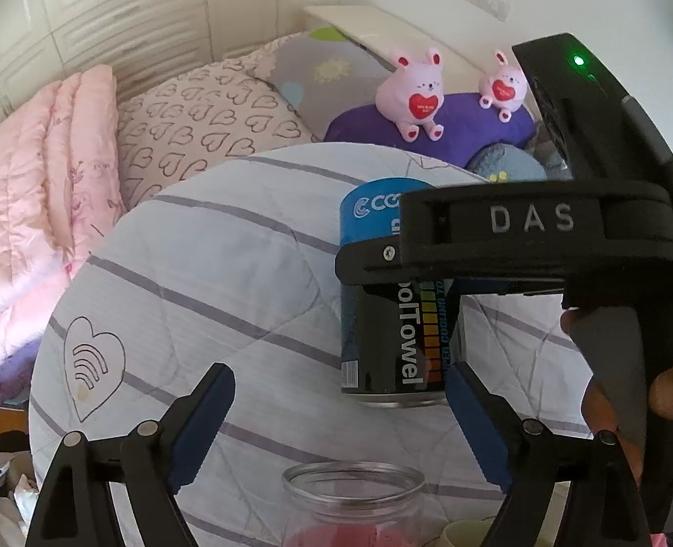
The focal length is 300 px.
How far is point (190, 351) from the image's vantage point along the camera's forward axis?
6.14 inches

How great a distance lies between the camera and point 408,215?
0.070m

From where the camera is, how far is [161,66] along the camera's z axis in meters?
1.078

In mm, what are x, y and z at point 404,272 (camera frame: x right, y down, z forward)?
(26, 0, 110)

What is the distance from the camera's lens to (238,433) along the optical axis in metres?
0.142

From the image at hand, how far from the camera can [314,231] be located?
0.652ft

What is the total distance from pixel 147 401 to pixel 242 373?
0.212ft

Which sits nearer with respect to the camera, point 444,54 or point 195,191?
point 195,191

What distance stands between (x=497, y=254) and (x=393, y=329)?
0.067m

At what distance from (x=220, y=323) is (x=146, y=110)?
1.131 metres

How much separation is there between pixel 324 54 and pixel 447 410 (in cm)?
103.5

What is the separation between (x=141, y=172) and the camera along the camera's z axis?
2.326ft

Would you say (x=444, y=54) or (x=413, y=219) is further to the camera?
(x=444, y=54)

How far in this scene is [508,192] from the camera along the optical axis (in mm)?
61

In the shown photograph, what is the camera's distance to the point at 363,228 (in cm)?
14.5

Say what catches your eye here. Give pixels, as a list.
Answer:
- jar [352,523]

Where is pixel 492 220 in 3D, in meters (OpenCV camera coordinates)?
(0.037, -0.013, 0.063)

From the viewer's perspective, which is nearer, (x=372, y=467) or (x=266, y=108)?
(x=372, y=467)
